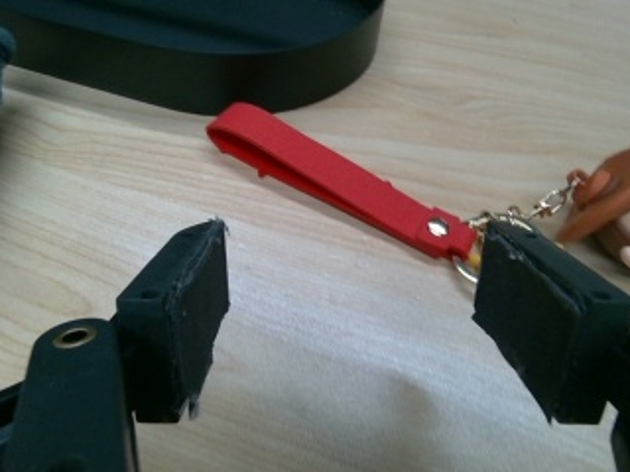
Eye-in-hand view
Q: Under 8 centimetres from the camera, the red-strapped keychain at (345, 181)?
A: nope
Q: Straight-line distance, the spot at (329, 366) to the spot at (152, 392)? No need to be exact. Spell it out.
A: six centimetres
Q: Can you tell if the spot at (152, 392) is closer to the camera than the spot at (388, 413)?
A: yep
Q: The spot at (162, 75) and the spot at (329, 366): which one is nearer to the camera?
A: the spot at (329, 366)
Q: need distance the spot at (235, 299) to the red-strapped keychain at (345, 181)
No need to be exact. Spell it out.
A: six centimetres
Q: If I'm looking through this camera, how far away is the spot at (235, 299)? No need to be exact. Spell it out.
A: thirteen centimetres
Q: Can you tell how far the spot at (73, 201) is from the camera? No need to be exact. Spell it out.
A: fifteen centimetres
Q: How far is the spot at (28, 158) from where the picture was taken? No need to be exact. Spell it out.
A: seventeen centimetres
